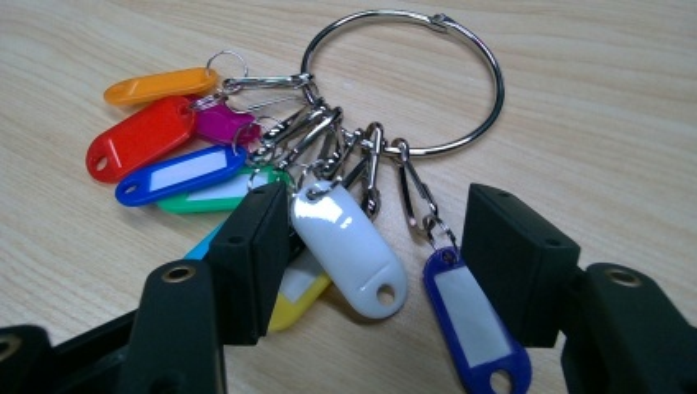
At which pixel can you see a dark blue tag, and how far away, in centimeters?

(472, 320), 10.8 cm

Give a pixel on the white tag, and its distance along the optical axis in centimeters.

(349, 238), 10.9 cm

How much distance lies between the spot at (301, 137) and the spot at (650, 210), point to point?

13.0 cm.

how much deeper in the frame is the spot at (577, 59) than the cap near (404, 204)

No cap visible.

